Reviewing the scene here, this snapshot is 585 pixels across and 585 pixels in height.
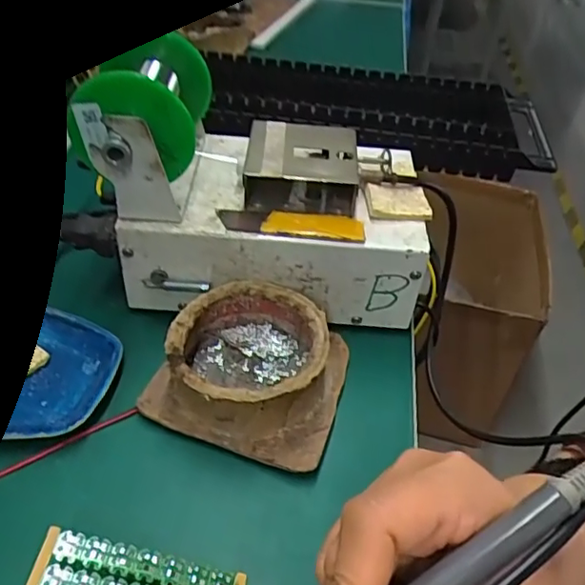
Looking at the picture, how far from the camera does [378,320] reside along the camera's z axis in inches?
14.38

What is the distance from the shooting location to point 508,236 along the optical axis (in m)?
1.307

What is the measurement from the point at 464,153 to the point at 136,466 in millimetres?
371

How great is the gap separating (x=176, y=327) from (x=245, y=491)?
0.301 ft

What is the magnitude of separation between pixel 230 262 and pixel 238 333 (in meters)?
0.046

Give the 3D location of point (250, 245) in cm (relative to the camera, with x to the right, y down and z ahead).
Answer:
(-2.4, -2.7, 32.8)

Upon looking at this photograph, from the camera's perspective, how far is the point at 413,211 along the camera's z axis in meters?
0.345

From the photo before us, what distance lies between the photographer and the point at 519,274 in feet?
4.621

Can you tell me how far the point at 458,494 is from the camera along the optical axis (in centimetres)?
20.5

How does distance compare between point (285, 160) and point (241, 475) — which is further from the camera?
point (285, 160)

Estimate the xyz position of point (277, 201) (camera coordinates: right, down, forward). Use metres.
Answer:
(-0.009, -0.054, 0.347)

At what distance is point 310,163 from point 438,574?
220mm

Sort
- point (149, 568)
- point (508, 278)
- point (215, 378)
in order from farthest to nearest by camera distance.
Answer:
point (508, 278)
point (215, 378)
point (149, 568)

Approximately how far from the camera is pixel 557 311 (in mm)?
1737

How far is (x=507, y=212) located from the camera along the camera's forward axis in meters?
1.245

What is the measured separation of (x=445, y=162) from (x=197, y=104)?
0.772 ft

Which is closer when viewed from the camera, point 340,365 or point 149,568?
point 149,568

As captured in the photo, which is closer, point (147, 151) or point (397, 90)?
point (147, 151)

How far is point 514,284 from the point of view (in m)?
1.423

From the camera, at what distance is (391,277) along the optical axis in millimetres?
339

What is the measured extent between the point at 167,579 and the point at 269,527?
54 mm

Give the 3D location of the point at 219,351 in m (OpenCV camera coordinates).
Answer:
(-0.043, 0.035, 0.345)

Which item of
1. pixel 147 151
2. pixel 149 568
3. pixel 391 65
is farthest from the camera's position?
pixel 391 65
